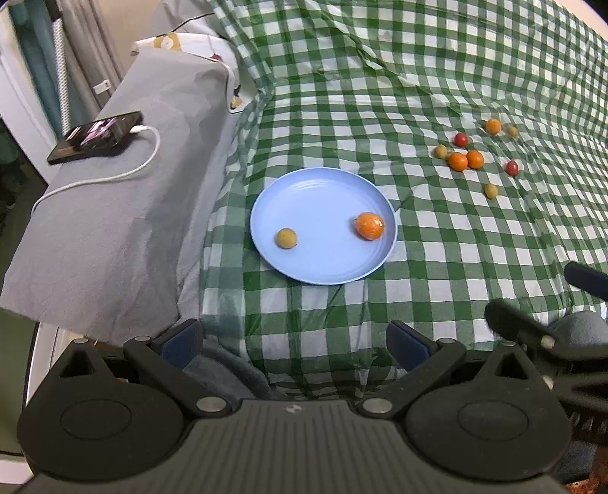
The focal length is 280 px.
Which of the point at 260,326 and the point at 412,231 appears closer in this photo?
the point at 260,326

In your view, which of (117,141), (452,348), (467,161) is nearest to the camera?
(452,348)

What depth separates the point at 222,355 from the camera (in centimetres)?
29.2

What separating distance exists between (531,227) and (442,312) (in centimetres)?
27.3

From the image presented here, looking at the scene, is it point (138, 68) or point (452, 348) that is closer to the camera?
point (452, 348)

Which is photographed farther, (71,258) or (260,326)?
(260,326)

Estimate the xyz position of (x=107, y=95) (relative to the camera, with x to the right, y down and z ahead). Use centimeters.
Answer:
(-54.7, -45.8, 58.8)

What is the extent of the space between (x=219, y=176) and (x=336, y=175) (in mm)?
195

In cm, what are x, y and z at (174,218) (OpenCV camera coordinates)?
(-15.9, -4.6, 34.7)

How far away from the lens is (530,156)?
45.5cm

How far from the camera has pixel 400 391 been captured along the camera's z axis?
6.3 centimetres

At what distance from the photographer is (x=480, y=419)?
0.151 feet

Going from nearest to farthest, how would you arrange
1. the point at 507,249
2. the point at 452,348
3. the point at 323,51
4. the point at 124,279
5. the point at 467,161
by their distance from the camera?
the point at 452,348, the point at 124,279, the point at 507,249, the point at 467,161, the point at 323,51

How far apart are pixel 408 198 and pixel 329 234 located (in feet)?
0.48

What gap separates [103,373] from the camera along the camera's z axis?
0.202ft

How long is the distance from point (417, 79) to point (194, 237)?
620mm

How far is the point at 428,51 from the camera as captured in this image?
0.51m

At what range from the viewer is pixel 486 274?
1.110ft

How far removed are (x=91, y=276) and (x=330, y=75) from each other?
2.060 ft

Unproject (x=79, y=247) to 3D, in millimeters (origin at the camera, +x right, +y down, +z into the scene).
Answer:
(-213, -6, 218)

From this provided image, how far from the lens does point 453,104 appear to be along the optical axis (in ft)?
1.75

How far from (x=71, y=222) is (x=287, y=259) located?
0.27 meters

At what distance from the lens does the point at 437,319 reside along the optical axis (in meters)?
0.32
